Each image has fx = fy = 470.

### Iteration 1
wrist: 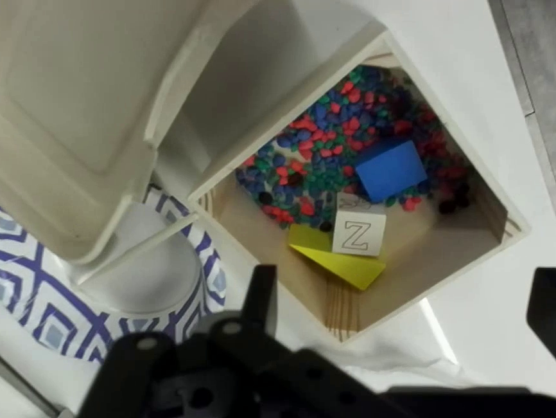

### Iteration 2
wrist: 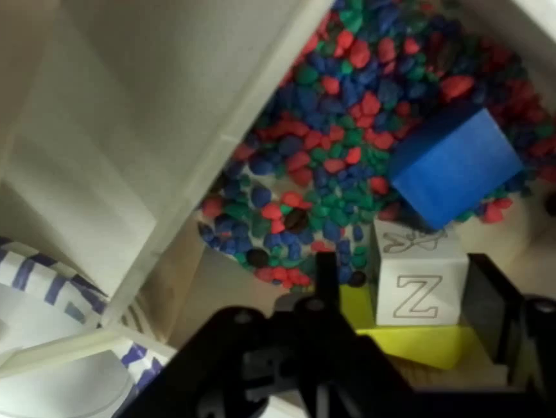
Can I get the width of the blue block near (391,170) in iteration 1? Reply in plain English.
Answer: Measured across, the blue block near (391,170) in iteration 1 comes to 1.5 inches.
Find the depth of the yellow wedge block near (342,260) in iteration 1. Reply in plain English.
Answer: The camera is separated from the yellow wedge block near (342,260) in iteration 1 by 11.8 inches.
